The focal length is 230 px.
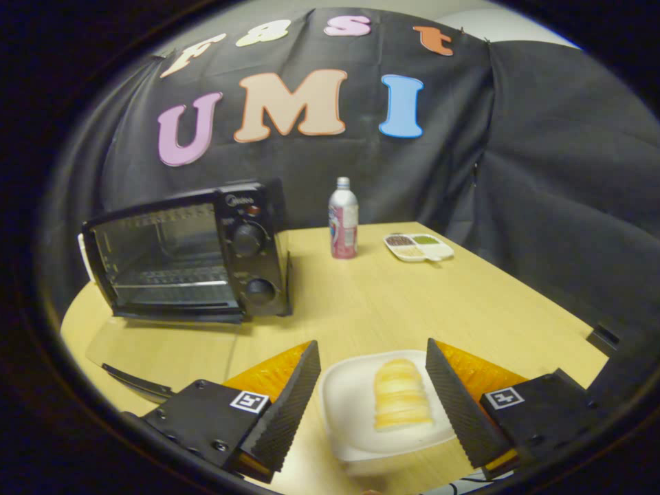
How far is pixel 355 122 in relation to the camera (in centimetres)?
60.3

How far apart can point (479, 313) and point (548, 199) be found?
0.55 m

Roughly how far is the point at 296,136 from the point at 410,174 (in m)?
0.40

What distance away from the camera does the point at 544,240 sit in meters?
0.47

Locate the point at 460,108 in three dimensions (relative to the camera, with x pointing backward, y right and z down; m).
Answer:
(-0.564, 0.433, -0.597)

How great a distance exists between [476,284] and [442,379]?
343 mm

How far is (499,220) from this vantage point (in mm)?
654

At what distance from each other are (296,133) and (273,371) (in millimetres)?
693

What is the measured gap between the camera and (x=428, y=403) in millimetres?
138

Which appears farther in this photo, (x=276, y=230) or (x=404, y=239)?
(x=404, y=239)

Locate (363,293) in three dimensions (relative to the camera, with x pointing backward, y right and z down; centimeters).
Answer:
(-36.5, 5.4, 8.9)

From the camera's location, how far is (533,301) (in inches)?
11.00

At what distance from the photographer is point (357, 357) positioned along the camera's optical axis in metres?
0.22

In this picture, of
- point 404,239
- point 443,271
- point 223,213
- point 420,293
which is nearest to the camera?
point 223,213

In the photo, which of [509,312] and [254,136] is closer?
[509,312]

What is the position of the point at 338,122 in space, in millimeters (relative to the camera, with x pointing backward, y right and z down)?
(-598, 4, -442)

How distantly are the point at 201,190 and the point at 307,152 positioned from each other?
497 millimetres

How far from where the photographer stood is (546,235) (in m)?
0.46

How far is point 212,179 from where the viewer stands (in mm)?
637

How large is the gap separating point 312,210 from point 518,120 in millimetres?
841

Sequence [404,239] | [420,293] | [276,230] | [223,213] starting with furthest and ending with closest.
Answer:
[404,239] → [420,293] → [276,230] → [223,213]

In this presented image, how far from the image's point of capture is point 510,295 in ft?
1.01

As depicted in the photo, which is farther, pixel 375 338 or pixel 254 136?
pixel 254 136
